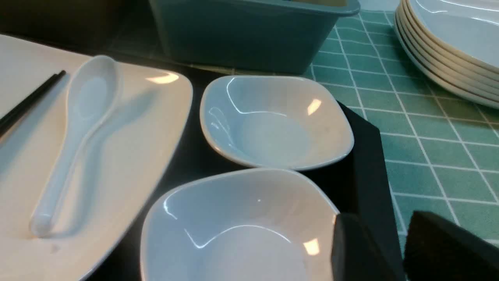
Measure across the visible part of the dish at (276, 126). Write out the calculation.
Real size ≈ 12.2 cm
Edges: (200, 120), (349, 124)
Size in the image = √((349 − 200)² + (124 − 120)²) = 149 px
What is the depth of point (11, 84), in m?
0.317
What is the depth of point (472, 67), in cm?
36.7
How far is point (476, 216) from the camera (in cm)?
29.1
